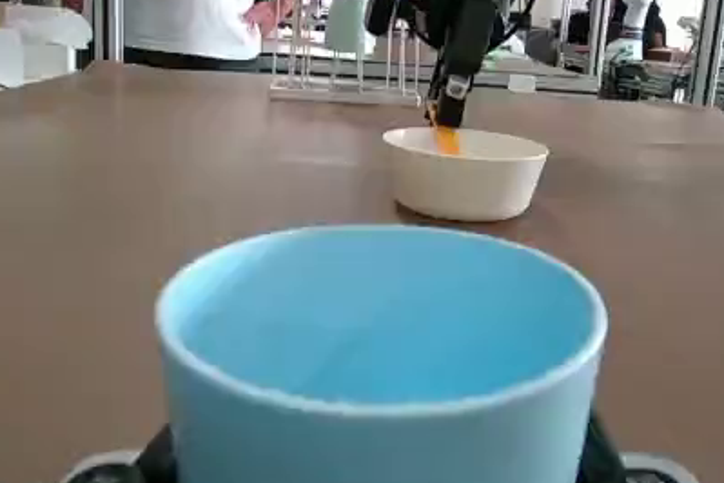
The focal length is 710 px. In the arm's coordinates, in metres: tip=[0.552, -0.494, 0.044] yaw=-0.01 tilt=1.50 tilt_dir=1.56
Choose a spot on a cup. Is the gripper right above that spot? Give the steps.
Cup: pixel (383, 422)
Going straight down, the gripper lands at: (395, 400)
Gap right in the picture ~ 0.002 m
Gap up in the picture ~ -0.068 m
Picture right, in the arm's axes = (cos(yaw), sin(yaw)) = (cos(-0.01), sin(-0.01)) = (1.000, -0.010)
Picture up, in the arm's axes = (-sin(yaw), cos(yaw)) = (0.010, 1.000)
Move = gap right * picture right + gap up * picture up = 0.002 * (1.000, -0.010) + (-0.068) * (0.010, 1.000) = (0.001, -0.068) m
New position = tip + move = (0.552, -0.494) + (0.001, -0.068) = (0.553, -0.562) m
Length of the move = sqrt(0.001**2 + (-0.068)**2) = 0.068 m
Lined up (within 0.02 m)? 0.068 >= 0.02, so no
